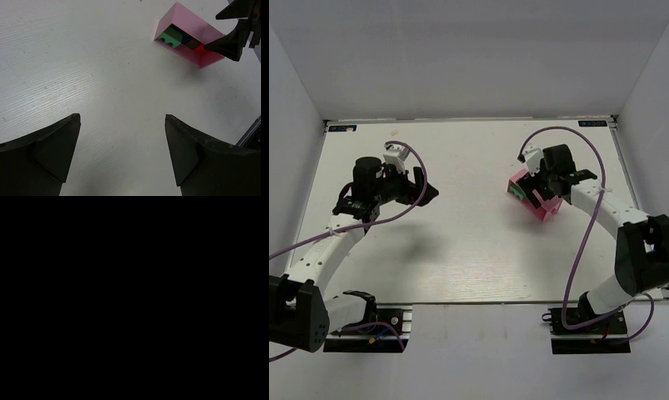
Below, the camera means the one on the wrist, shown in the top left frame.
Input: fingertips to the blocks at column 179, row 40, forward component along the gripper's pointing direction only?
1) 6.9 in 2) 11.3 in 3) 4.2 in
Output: 2)
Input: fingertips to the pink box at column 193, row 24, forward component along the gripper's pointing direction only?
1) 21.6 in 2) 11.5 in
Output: 2)
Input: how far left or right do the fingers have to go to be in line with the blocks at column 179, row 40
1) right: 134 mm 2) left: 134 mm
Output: 1)
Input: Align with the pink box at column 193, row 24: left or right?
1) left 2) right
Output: 2)
